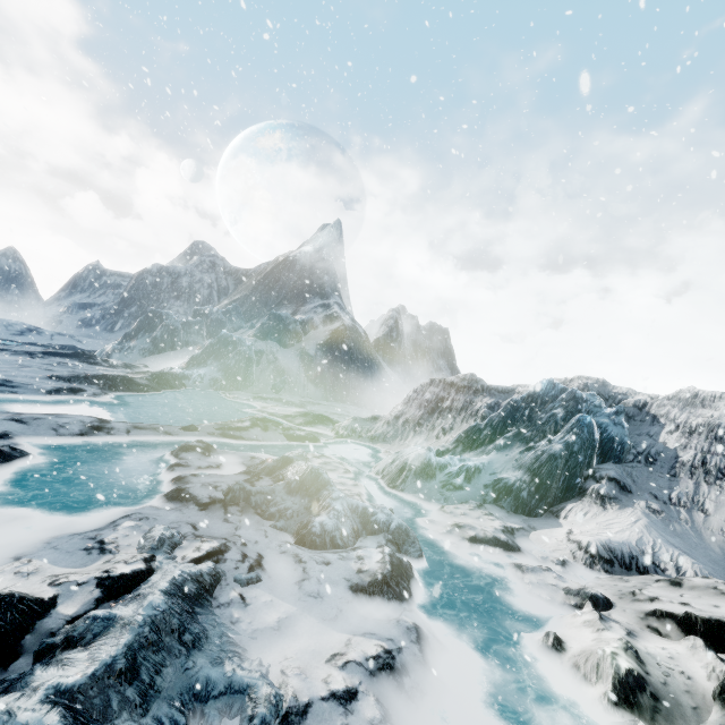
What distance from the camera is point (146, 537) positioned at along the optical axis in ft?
20.6

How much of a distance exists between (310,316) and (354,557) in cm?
4575

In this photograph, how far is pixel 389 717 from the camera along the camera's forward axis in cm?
408

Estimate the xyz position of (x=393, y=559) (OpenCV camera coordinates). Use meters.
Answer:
(0.61, 3.83, 7.07)

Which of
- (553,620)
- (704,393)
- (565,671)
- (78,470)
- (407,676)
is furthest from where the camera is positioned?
(704,393)

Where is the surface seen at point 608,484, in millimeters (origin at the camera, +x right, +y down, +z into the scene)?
(8374, 4139, 12320)

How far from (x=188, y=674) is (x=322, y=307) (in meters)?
53.1

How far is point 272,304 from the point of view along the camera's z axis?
60406 mm

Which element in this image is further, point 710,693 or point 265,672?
point 710,693

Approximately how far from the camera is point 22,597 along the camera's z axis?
4082 mm

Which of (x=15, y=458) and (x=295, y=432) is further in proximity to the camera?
(x=295, y=432)

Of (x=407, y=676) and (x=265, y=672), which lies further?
(x=407, y=676)

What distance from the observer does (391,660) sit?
4754 mm

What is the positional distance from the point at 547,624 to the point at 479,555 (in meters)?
2.28

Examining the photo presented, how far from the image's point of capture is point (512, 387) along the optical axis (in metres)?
22.3

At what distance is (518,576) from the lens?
804 centimetres

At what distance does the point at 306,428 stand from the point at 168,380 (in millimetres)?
14644

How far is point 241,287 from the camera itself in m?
64.4

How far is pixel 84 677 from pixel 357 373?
41.7 m

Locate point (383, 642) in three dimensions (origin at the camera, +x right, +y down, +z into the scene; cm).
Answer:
(29, 390, 505)

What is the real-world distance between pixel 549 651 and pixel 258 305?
2346 inches

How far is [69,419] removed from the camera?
41.8 ft

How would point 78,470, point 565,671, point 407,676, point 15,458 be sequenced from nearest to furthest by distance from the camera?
1. point 407,676
2. point 565,671
3. point 15,458
4. point 78,470
